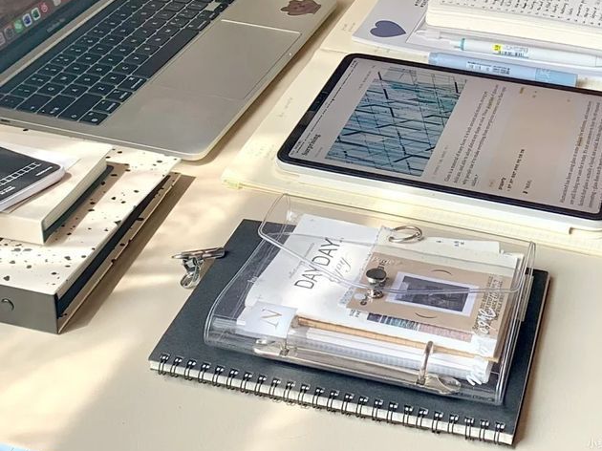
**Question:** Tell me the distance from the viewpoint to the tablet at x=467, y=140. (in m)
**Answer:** 1.239 m or so.

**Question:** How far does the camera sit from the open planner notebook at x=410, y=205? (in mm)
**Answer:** Somewhere near 1184 mm.

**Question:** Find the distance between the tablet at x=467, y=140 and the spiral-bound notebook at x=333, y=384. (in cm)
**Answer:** That's roughly 26.5 cm.

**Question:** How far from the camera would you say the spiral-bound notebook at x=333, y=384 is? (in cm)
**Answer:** I'd estimate 103.3 cm.

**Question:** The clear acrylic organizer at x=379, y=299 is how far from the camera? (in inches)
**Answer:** The depth is 42.2 in.

